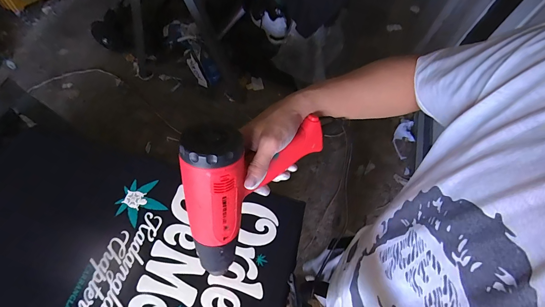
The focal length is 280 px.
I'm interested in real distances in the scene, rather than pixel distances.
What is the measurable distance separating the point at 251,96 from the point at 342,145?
22.83 inches

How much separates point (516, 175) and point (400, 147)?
159.7 cm

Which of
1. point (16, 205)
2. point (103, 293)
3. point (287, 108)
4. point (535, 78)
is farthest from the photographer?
point (16, 205)

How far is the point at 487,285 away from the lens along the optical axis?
0.219 metres

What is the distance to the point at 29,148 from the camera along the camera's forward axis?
662mm

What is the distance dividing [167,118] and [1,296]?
1083mm

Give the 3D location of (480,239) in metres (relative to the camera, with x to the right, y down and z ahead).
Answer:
(0.169, 0.070, 0.227)

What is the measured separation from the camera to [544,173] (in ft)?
0.623

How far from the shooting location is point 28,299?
0.621 meters

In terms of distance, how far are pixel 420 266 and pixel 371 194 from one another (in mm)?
1268

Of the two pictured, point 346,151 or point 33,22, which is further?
point 33,22

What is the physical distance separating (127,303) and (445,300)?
1.554 feet

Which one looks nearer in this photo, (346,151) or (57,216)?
(57,216)

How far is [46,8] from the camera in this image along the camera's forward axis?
6.497 ft

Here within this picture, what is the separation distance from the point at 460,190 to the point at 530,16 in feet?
4.829

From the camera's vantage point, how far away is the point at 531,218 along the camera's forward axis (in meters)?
0.192

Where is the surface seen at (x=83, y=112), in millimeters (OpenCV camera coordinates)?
(-1122, -244, 1665)

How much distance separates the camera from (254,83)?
1.688 m

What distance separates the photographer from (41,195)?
66.0cm

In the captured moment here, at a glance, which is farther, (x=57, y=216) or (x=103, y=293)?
(x=57, y=216)

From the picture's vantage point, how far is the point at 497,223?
0.214 m

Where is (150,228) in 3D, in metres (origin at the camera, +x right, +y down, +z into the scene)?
(-0.230, 0.141, 0.529)

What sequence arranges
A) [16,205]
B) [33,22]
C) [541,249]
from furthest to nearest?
[33,22] → [16,205] → [541,249]
